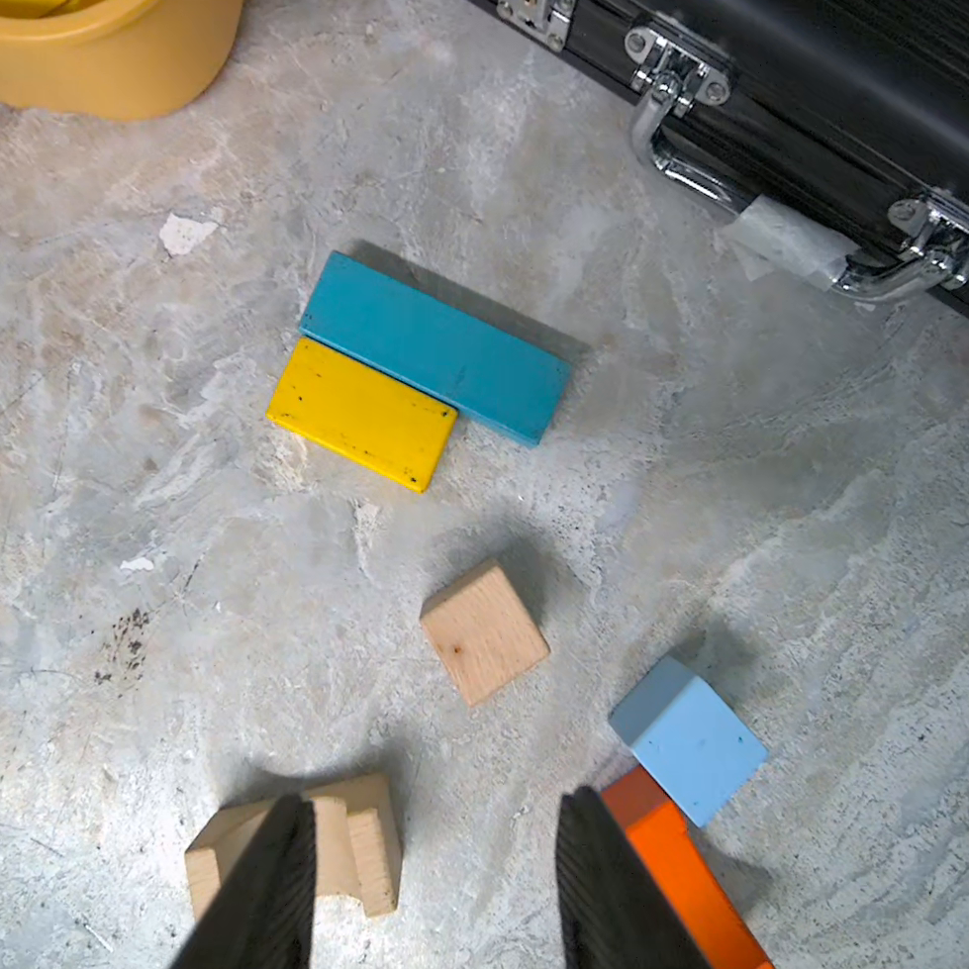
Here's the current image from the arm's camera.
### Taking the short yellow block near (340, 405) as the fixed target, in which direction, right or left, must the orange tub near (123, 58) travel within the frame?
right

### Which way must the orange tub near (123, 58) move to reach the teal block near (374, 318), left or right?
right

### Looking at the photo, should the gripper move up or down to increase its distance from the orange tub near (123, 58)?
down

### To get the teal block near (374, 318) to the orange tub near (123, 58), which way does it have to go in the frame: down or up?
up

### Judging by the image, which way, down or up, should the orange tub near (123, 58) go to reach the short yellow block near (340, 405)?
down

